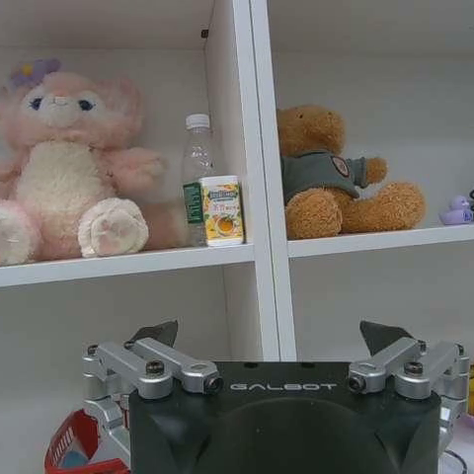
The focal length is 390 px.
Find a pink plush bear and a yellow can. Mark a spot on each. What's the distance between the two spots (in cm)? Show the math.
Pink plush bear: pixel (50, 202), depth ≈ 44.8 cm
Yellow can: pixel (219, 190), depth ≈ 43.5 cm
Offset across the image ≈ 19.9 cm
Depth offset = 44.8 - 43.5 = 1.3 cm
Straight-line distance = sqrt(offset across the image^2 + depth offset^2) = sqrt(19.9^2 + 1.3^2) = 19.9 cm
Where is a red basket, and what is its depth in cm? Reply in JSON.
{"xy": [79, 427], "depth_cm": 55.4}
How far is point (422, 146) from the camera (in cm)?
72.6
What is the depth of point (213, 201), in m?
0.435
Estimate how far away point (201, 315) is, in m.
0.634
